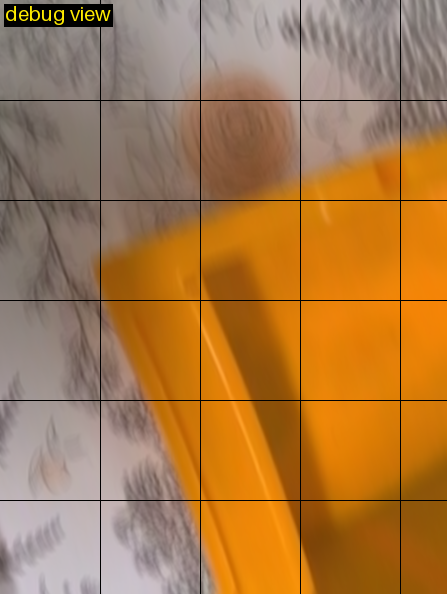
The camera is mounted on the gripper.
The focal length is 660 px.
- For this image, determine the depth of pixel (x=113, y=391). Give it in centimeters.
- It's roughly 19.4 centimeters from the lens.
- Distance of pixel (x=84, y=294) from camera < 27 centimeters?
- Yes
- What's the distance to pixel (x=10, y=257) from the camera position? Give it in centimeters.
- About 18.3 centimeters.
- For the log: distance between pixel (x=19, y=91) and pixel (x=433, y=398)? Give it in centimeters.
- I'd say 16.7 centimeters.
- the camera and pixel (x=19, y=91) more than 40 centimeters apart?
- No
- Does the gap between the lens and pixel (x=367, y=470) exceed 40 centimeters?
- No
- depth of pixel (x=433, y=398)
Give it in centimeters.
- 22.9 centimeters or so.
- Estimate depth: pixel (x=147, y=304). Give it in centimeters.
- It's 15.8 centimeters away.
